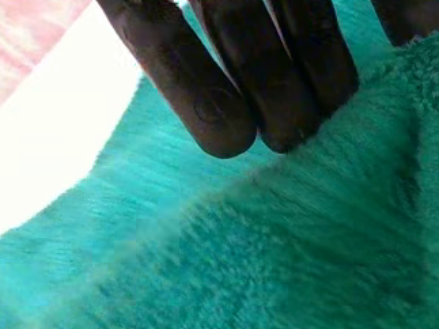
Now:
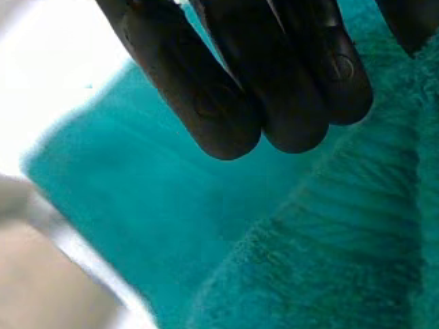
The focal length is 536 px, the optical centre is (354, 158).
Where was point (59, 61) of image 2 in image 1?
out of view
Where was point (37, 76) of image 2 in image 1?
out of view
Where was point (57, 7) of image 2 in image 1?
out of view
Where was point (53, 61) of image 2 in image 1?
out of view
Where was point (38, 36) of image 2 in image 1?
out of view
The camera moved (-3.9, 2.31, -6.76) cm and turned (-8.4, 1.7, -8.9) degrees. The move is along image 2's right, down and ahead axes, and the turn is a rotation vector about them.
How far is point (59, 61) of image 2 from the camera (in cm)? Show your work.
Match in image 1: out of view, so can't triangulate
Estimated depth ~ 43.5 cm
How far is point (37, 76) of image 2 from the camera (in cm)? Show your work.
Match in image 1: out of view, so can't triangulate
Estimated depth ~ 43.9 cm
